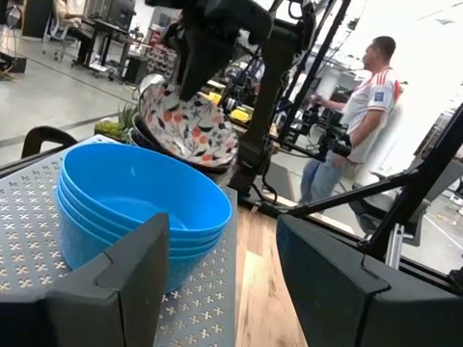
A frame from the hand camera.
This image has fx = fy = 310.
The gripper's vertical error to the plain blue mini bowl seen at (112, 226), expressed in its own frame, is 26 millimetres down.
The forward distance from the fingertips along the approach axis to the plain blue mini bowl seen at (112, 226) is 51 millimetres.
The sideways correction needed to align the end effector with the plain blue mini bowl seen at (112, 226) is 57 millimetres to the left.
